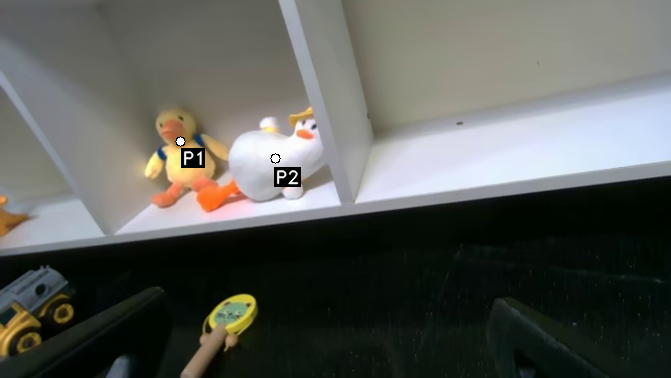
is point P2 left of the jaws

yes

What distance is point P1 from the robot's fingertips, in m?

Approximately 0.426 meters.

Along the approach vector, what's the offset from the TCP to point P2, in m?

0.251 meters ahead.

